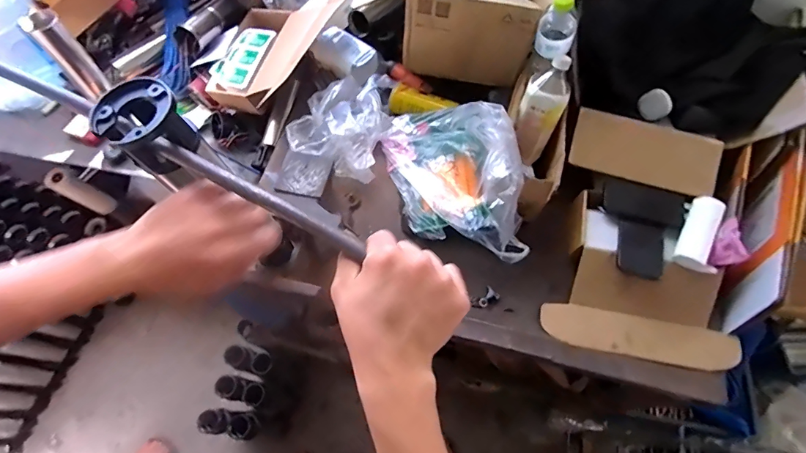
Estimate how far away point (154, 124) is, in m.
0.368
